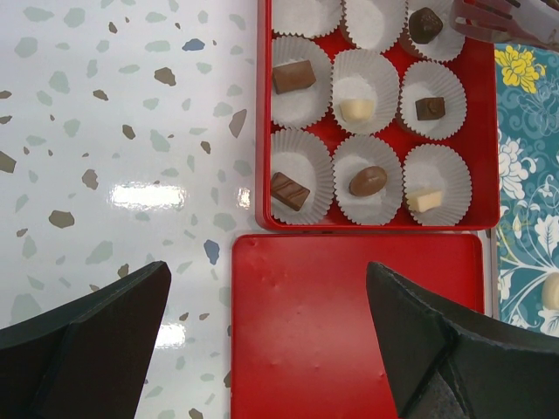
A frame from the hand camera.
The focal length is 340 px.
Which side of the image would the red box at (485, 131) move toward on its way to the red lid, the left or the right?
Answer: left
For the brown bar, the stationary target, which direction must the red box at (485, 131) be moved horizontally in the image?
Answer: left
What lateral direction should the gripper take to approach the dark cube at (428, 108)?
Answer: right
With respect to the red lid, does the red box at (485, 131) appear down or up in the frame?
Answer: up
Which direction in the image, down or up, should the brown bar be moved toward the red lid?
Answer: down
